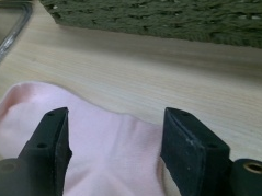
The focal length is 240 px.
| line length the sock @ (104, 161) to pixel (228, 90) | 0.091 m |
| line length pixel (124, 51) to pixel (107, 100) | 0.046 m |
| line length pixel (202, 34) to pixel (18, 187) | 0.155 m |
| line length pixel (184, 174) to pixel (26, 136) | 0.159 m |
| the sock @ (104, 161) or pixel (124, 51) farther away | pixel (124, 51) |
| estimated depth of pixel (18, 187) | 0.056 m |
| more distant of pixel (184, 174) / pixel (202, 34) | pixel (202, 34) |
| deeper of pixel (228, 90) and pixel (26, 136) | pixel (26, 136) |
